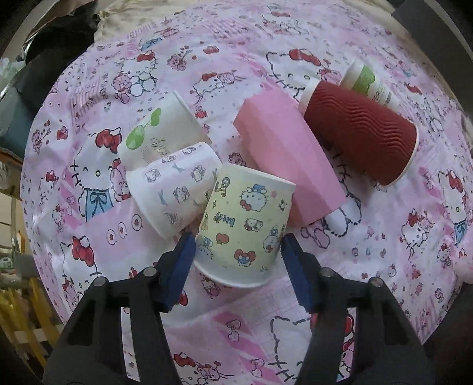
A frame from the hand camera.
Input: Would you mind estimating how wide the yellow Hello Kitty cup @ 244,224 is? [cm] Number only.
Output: 5
